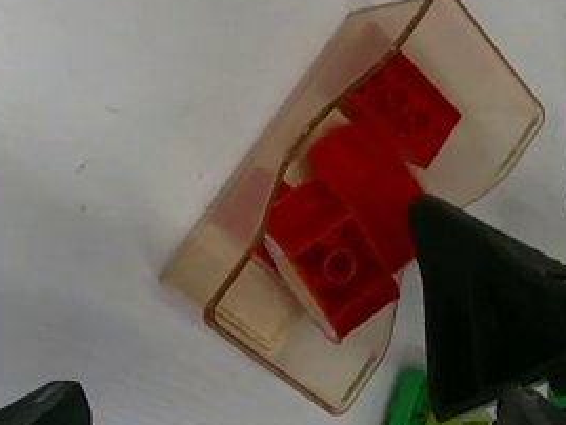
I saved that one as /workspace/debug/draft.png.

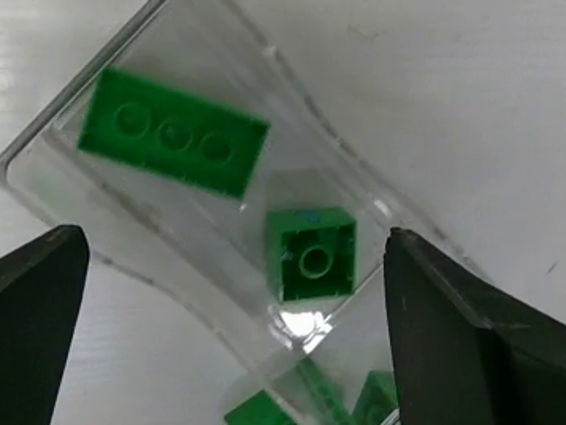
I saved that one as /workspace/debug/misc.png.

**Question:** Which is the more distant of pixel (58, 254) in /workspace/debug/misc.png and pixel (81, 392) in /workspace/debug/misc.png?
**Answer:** pixel (81, 392) in /workspace/debug/misc.png

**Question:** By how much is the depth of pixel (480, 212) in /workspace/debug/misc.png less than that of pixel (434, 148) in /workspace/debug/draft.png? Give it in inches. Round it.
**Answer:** 4 inches

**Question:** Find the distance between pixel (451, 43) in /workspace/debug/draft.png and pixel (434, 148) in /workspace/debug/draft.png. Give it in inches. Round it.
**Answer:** 2 inches

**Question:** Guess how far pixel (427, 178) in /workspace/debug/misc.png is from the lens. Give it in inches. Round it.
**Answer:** 11 inches

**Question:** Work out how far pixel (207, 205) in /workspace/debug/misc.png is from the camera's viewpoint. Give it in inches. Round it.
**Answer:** 10 inches

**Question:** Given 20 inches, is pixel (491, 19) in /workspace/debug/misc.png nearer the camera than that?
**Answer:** yes

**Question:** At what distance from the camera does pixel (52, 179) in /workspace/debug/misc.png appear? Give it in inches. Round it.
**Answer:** 9 inches

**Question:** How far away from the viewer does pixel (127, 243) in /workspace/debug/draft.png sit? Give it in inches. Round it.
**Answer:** 14 inches

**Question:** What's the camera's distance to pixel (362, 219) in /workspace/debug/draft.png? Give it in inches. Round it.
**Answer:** 13 inches

